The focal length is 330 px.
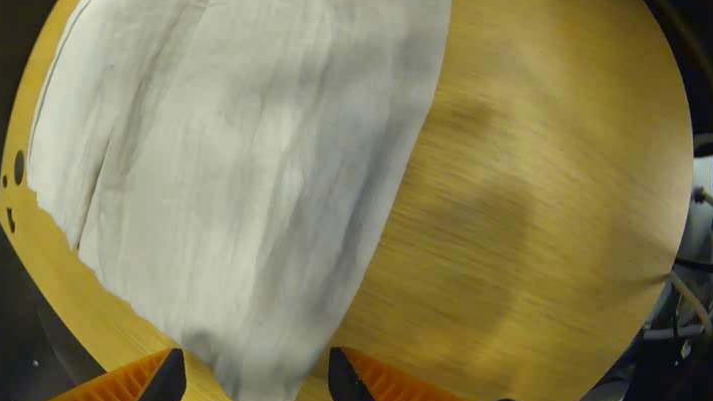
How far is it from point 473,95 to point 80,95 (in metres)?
0.27

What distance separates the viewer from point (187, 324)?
14.4cm

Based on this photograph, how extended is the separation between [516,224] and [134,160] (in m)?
0.20

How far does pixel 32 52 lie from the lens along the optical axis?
24.1cm

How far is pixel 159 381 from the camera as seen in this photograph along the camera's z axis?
8.5 cm

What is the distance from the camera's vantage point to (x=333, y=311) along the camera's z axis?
0.13 m

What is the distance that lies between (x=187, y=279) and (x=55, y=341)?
0.53 metres

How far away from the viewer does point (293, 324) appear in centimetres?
13.0

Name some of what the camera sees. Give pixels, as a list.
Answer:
- wooden table (540, 178)

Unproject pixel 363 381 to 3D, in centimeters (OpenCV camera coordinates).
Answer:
(0.8, 7.4, 10.1)

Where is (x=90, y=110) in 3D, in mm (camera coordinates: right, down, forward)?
(-189, -82, 168)

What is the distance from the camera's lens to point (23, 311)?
290mm

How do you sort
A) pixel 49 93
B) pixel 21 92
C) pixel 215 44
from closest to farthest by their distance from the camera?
1. pixel 215 44
2. pixel 49 93
3. pixel 21 92

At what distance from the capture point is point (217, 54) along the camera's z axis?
0.468 ft

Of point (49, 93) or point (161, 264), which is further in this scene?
point (49, 93)

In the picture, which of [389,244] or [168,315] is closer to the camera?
[389,244]

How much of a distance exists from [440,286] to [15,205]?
504 millimetres

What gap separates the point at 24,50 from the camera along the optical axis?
23.7cm
